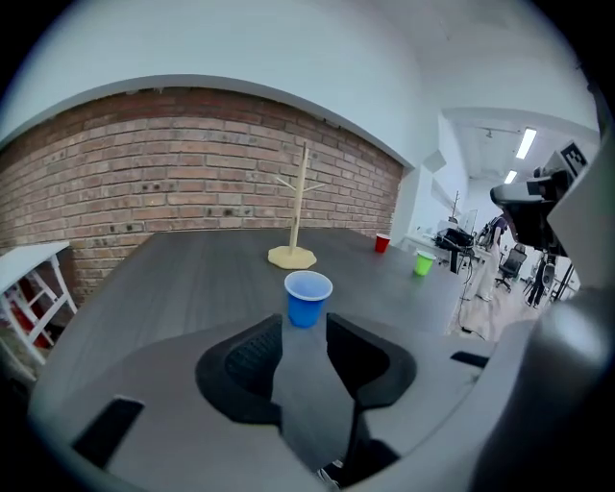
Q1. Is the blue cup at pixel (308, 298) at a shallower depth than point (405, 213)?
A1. yes

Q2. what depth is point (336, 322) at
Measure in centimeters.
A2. I'd estimate 8.3 cm.

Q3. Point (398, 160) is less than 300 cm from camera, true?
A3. yes

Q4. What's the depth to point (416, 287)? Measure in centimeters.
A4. Somewhere near 39.2 cm.

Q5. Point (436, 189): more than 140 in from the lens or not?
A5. no

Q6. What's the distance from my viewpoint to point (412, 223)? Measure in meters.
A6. 1.350 m or so.

